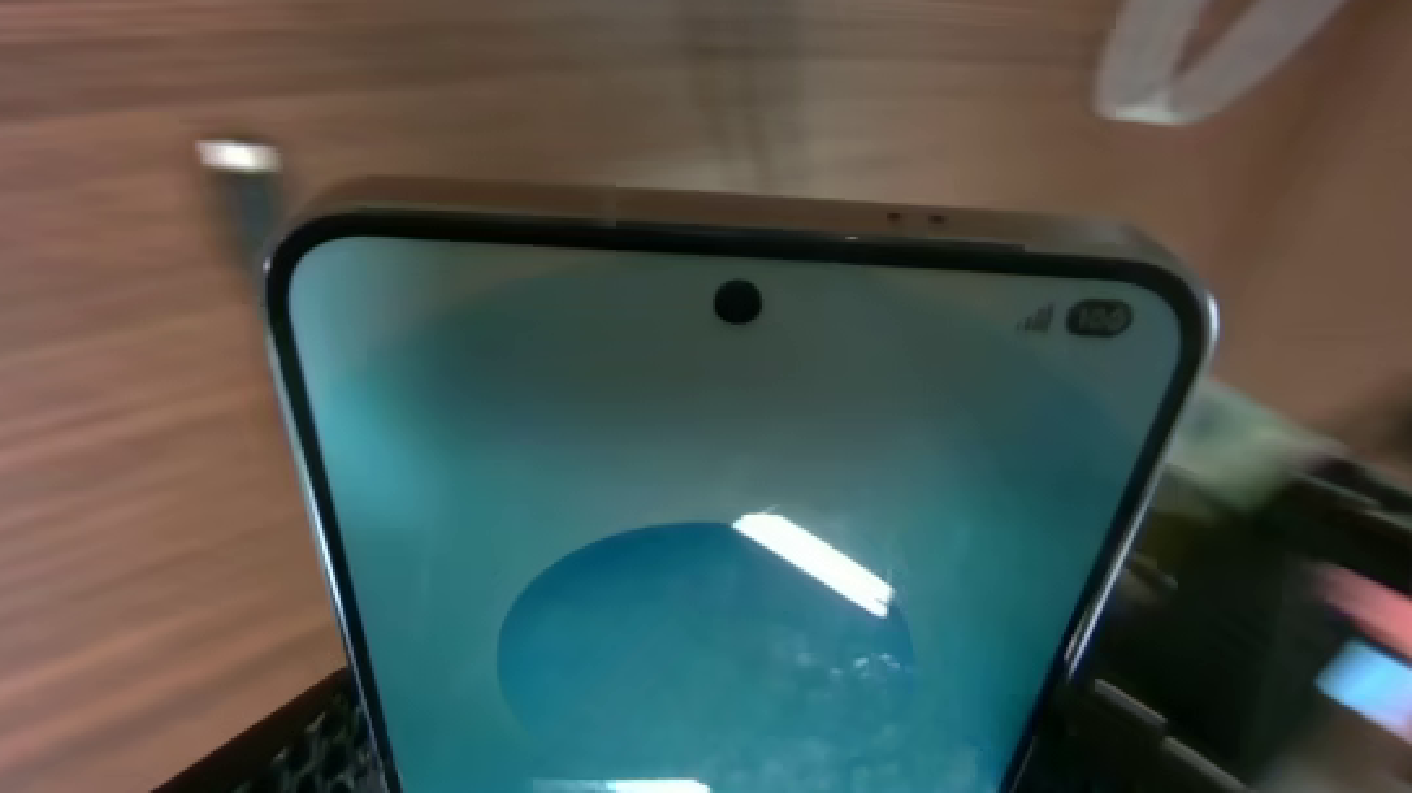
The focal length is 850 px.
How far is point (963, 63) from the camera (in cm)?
30.7
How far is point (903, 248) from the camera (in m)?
0.061
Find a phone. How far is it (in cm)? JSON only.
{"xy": [732, 440], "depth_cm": 6.9}
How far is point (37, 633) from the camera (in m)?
0.214
